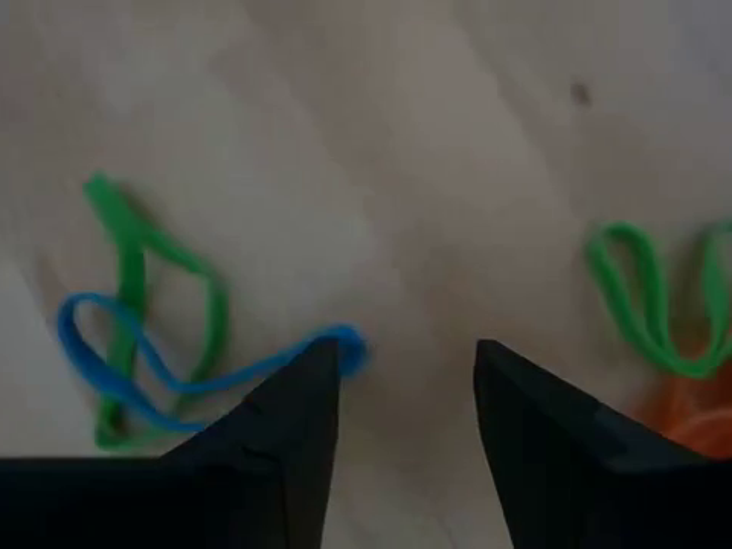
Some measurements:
measured depth of the point at x=41, y=163 = 129 millimeters.
the point at x=552, y=109 z-depth = 120 millimeters.
distance from the point at x=41, y=163 to the point at x=552, y=109 = 132 millimeters.
range to the point at x=266, y=293 = 123 millimeters.
measured depth of the point at x=676, y=276 = 115 millimeters.
distance from the point at x=208, y=385 to the point at x=676, y=276 = 114 millimeters.
depth to the point at x=208, y=385 = 121 millimeters.
lens-to-point at x=264, y=235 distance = 124 millimeters.
